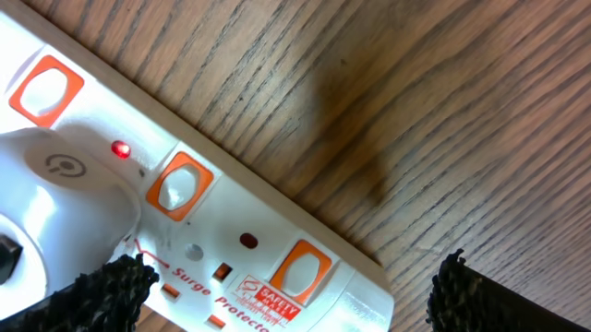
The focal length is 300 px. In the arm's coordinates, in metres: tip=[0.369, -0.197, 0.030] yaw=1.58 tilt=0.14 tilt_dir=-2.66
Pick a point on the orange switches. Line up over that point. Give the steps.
Orange switches: at (181, 184)
Where the gripper would land: (295, 244)
Offset right in the picture ≈ -0.041 m
Offset up in the picture ≈ 0.023 m
Picture right, in the arm's axes = (cos(yaw), sin(yaw)) = (cos(1.58), sin(1.58)) = (-0.009, 1.000)
Picture up, in the arm's axes = (-sin(yaw), cos(yaw)) = (-1.000, -0.009)
Move = offset right · picture right + offset up · picture up = -0.041 · (-0.009, 1.000) + 0.023 · (-1.000, -0.009) = (-0.023, -0.041) m
Goal = tip + move = (0.369, -0.197) + (-0.023, -0.041) = (0.346, -0.238) m
Length of the move = √((-0.023)² + (-0.041)²) = 0.047 m
Lined up before the move (within 0.02 m)? 0.047 ≥ 0.02, so no
